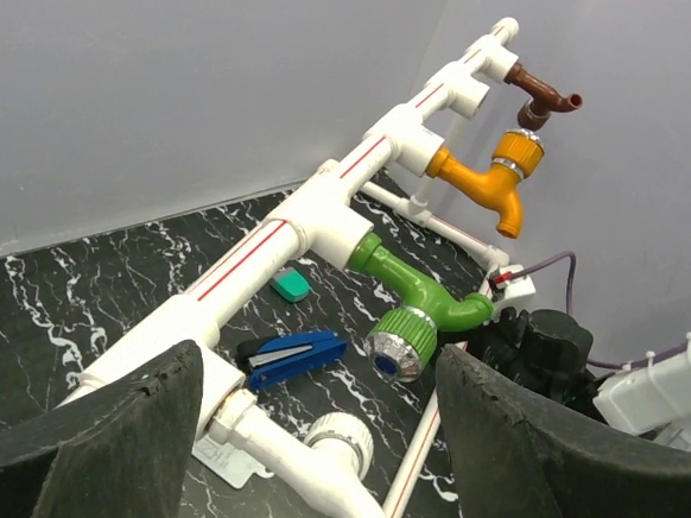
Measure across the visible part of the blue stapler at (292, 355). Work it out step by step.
True size: about 5.7 cm
Endpoints: (285, 335), (299, 374)
Size in the image = sqrt((299 - 285)^2 + (374 - 335)^2) = 41 px
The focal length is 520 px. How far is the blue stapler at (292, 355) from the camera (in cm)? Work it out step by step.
Depth = focal length * true size / size in the image = 520 * 5.7 / 41 = 72.3 cm
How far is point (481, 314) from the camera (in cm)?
33.6
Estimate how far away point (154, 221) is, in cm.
84.1
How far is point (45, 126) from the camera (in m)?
0.653
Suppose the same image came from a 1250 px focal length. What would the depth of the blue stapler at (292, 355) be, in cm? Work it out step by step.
Depth = focal length * true size / size in the image = 1250 * 5.7 / 41 = 173.8 cm
